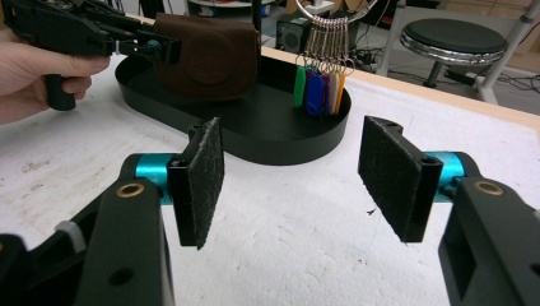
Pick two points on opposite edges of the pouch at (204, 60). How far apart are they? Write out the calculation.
Physical span ≈ 8.5 cm
Endpoints: (201, 100), (209, 17)
Span in pixels = √((209 − 201)² + (100 − 17)²) = 83 px
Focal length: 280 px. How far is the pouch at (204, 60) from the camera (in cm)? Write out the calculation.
Depth = focal length × physical span ÷ span in pixels = 280 × 8.5 ÷ 83 = 28.7 cm
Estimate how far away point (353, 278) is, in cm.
17.9
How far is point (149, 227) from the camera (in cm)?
6.1
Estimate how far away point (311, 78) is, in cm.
28.4
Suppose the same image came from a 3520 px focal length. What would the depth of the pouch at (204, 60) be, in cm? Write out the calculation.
Depth = focal length × physical span ÷ span in pixels = 3520 × 8.5 ÷ 83 = 360.5 cm
